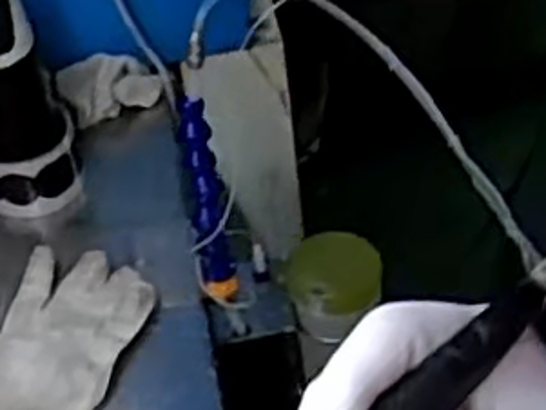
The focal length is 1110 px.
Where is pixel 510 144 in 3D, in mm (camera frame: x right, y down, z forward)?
(388, -99, 1803)

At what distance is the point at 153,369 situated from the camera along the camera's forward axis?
2.555 feet

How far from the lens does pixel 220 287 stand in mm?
829

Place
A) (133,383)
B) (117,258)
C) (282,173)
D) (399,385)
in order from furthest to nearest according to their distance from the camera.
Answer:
(282,173)
(117,258)
(133,383)
(399,385)

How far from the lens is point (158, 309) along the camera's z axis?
0.81 m

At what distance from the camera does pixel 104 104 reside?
1.01 meters

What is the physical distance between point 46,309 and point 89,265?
4.8 centimetres

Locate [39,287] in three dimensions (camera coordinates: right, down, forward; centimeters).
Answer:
(-17.3, 6.1, 82.6)

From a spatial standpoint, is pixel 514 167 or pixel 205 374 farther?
pixel 514 167

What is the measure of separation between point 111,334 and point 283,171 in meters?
0.39

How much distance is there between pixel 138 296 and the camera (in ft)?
2.64

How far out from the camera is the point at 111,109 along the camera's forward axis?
1.01 metres

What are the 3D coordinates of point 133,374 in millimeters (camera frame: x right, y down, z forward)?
(-97, 118, 777)

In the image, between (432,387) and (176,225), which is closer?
(432,387)

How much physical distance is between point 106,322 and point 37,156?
16.1 centimetres

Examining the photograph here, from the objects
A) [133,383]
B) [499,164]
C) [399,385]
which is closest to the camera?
[399,385]

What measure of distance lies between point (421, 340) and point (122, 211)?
2.033 feet

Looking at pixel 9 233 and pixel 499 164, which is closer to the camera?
pixel 9 233

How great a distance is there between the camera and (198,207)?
0.80 meters

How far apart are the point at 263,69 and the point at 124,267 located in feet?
0.99

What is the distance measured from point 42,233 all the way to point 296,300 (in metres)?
0.22

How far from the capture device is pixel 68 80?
1.00 m

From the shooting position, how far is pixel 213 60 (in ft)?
3.40
